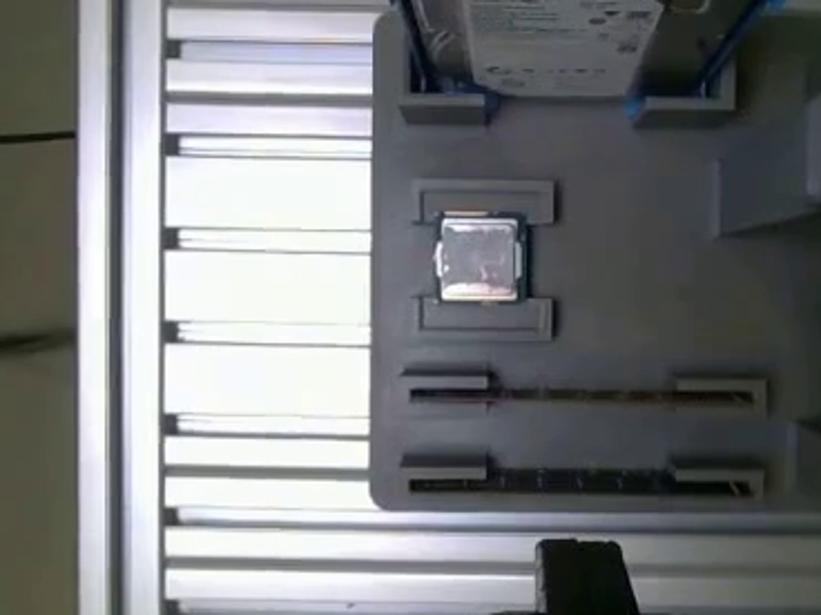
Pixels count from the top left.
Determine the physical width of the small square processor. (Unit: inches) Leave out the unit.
1.4
